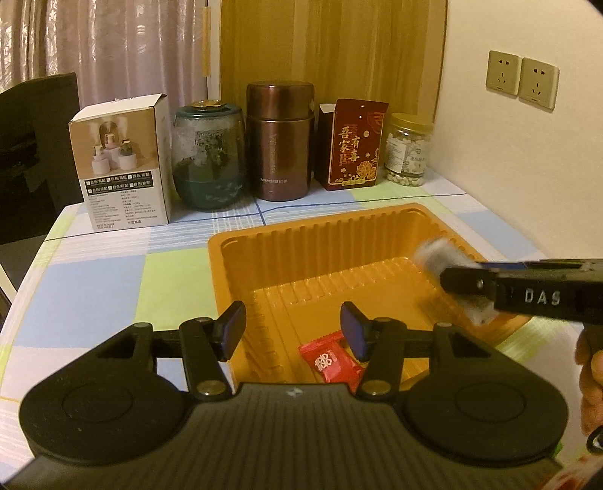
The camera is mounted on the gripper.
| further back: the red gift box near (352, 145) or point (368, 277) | The red gift box near (352, 145) |
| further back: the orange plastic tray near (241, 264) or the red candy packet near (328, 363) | The orange plastic tray |
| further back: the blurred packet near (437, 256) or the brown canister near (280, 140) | The brown canister |
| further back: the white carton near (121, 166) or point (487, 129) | Point (487, 129) |
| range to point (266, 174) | 44.7 cm |
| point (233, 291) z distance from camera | 25.4 cm |
